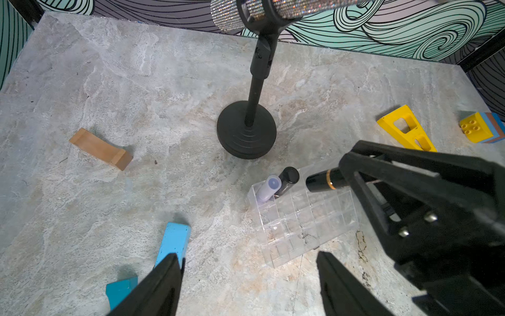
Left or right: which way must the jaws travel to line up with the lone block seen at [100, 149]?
left

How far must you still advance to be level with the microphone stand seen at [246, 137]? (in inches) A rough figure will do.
9

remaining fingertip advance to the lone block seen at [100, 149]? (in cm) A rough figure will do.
18

